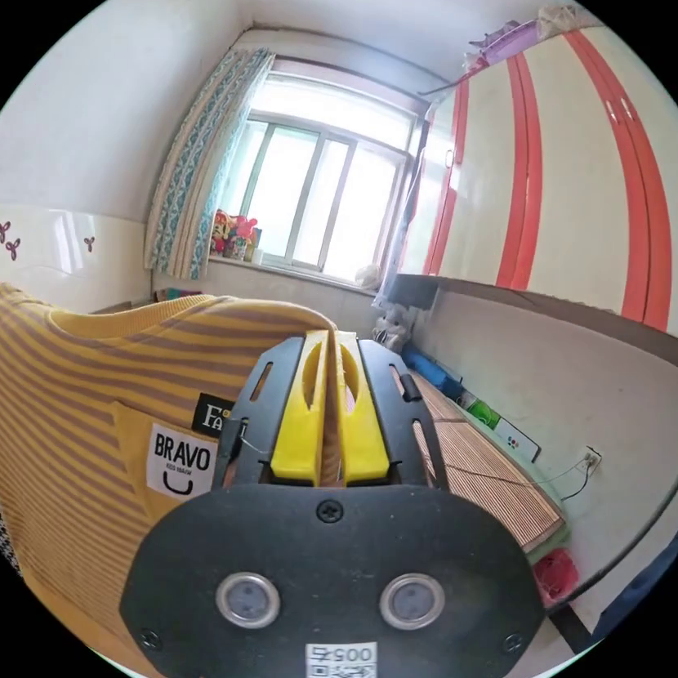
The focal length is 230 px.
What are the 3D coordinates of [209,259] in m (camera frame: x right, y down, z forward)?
(-1.123, -0.690, 1.733)

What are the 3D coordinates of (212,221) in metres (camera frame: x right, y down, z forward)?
(-1.083, -1.004, 1.641)

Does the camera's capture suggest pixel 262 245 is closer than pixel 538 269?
No

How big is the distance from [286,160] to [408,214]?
1.376 meters

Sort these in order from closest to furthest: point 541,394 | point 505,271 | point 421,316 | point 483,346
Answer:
point 505,271 → point 541,394 → point 483,346 → point 421,316

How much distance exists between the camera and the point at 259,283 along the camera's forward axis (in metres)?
1.886

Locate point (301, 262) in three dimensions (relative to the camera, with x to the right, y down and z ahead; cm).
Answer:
(-37.3, -75.1, 215.8)

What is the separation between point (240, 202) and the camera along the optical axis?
1887 millimetres

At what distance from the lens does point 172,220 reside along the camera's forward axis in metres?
1.476

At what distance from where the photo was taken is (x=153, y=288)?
1.666 meters

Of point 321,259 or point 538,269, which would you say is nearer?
point 538,269

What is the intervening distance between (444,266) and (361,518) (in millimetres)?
1310

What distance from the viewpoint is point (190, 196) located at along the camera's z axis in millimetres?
1446

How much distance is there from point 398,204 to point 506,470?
8.048ft

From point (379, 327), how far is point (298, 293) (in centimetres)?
77.7

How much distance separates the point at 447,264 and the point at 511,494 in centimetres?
114.0

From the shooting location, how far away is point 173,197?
143.4cm

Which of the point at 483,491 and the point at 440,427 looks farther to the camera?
the point at 440,427

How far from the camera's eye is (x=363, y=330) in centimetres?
212.5

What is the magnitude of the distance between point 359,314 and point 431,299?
689mm

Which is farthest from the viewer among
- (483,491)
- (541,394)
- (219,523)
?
(541,394)

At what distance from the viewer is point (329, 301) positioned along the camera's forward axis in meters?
2.047

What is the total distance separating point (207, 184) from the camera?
1.467 m
